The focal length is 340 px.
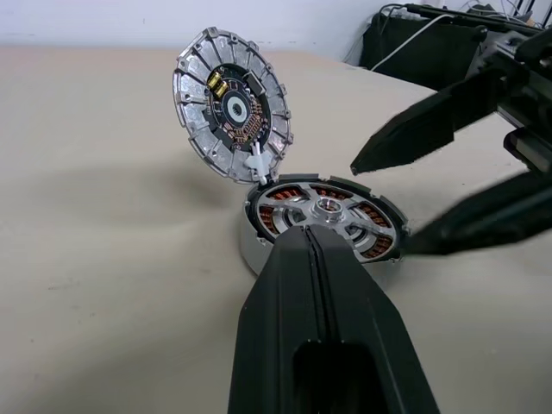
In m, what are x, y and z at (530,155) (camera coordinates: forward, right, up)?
(0.156, 0.119, 0.025)

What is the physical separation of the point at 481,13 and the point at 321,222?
104.5cm

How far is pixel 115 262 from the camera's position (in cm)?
17.2

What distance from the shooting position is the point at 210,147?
180mm

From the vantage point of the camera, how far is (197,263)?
0.180m

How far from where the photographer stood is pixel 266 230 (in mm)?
169

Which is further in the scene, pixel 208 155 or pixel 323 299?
pixel 208 155

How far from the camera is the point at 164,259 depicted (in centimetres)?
17.9

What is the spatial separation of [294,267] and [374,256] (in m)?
0.108

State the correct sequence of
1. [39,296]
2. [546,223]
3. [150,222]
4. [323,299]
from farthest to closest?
[150,222] → [39,296] → [546,223] → [323,299]

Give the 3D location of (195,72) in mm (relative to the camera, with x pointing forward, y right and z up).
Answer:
(178, -43, 73)

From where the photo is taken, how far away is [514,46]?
6.10 inches

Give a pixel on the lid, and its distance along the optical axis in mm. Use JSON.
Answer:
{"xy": [230, 109], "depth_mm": 200}

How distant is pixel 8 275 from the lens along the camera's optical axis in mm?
156

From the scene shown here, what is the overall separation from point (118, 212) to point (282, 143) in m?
0.113

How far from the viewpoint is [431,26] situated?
856 mm

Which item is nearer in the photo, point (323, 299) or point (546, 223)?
point (323, 299)

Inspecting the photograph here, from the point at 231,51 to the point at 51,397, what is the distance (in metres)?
0.187
